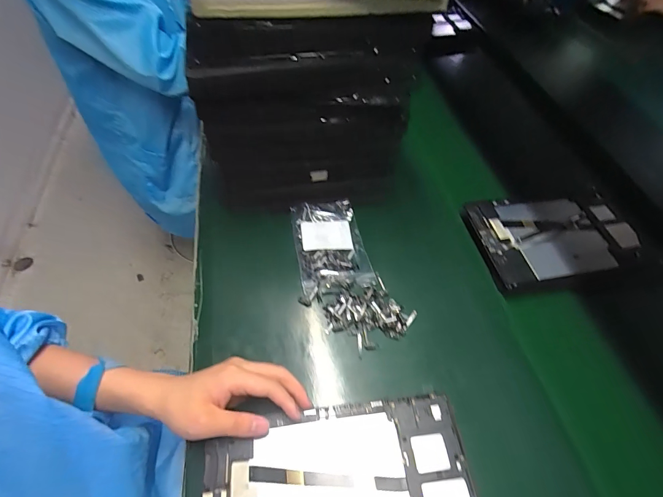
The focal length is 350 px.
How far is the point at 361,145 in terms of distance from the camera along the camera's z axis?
1.515 ft

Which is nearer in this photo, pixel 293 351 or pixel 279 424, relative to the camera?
pixel 279 424

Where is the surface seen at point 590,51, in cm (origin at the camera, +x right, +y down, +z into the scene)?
(109.4, -83.3, 146.9)

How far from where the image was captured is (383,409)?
354 millimetres

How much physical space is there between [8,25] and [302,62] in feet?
4.291

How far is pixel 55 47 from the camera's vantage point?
2.336 ft

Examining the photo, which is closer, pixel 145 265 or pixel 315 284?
pixel 315 284

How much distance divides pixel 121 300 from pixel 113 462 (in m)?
1.168

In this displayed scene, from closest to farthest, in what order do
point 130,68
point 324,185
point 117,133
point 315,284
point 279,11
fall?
1. point 279,11
2. point 315,284
3. point 324,185
4. point 130,68
5. point 117,133

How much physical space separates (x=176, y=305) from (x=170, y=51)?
87.8cm

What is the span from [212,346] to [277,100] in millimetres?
294

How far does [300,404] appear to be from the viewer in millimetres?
351

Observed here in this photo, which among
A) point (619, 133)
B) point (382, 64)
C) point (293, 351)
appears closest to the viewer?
point (382, 64)

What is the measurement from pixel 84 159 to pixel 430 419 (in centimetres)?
165.6

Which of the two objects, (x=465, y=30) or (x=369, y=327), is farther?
(x=465, y=30)

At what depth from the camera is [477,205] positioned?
0.541m

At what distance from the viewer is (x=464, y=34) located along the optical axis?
91.8cm

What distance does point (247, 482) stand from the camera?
0.315m

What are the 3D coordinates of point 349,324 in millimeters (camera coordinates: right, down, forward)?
(22, 94, 432)

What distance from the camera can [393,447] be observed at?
334mm

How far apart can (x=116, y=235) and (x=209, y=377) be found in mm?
1303

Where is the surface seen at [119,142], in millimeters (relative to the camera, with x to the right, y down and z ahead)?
(-539, -271, 885)

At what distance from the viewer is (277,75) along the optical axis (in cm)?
35.5
